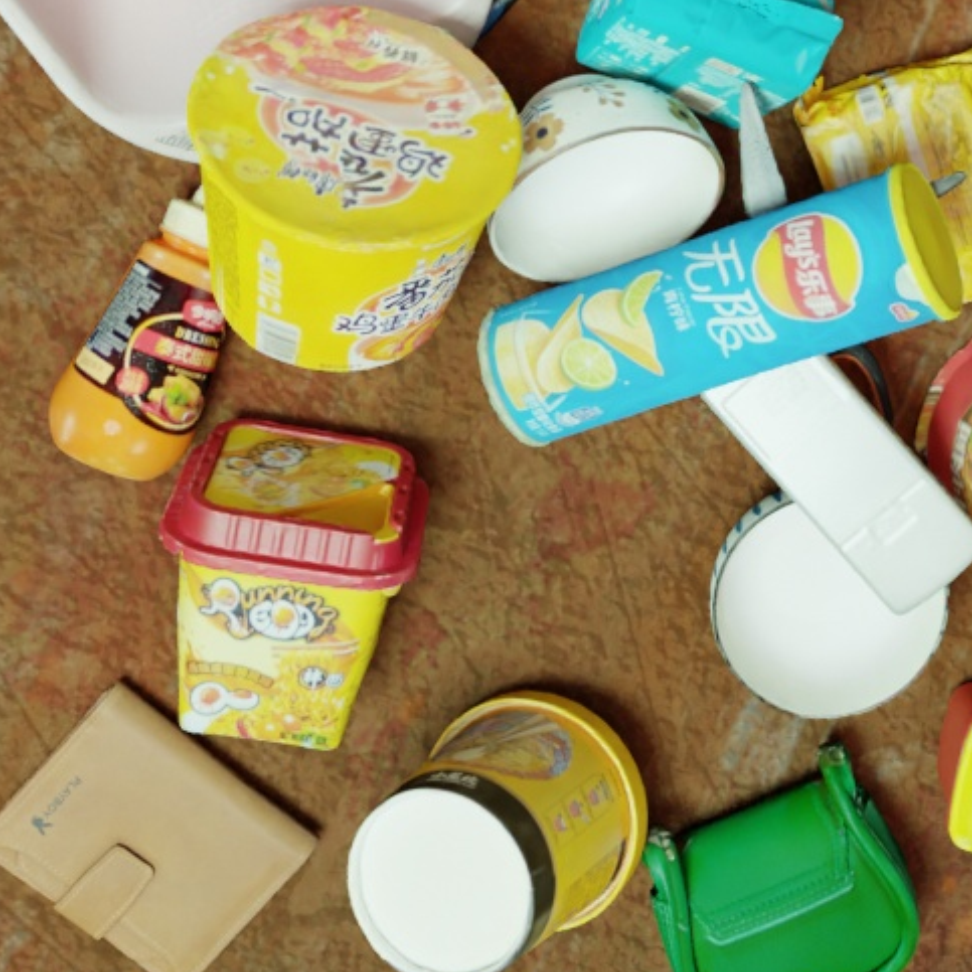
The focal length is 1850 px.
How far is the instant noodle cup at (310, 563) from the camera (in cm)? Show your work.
Edges: (297, 424), (299, 748)
Real span parallel to the image plane ≈ 15.3 cm
Span in pixels = √((299 − 297)² + (748 − 424)²) = 324 px
Depth = focal length × real span / span in pixels = 1850 × 15.3 / 324 = 87.4 cm
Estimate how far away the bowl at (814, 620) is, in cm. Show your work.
Edges: (716, 558), (919, 675)
Real span parallel to the image plane ≈ 11.7 cm
Span in pixels = √((919 − 716)² + (675 − 558)²) = 234 px
Depth = focal length × real span / span in pixels = 1850 × 11.7 / 234 = 92.5 cm
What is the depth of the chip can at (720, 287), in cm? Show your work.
Edges: (482, 381), (952, 235)
Real span parallel to the image plane ≈ 22.0 cm
Span in pixels = √((952 − 482)² + (381 − 235)²) = 492 px
Depth = focal length × real span / span in pixels = 1850 × 22.0 / 492 = 82.7 cm
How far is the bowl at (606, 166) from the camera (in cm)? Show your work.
Edges: (502, 200), (721, 199)
Real span parallel to the image plane ≈ 10.2 cm
Span in pixels = √((721 − 502)² + (200 − 199)²) = 219 px
Depth = focal length × real span / span in pixels = 1850 × 10.2 / 219 = 86.2 cm
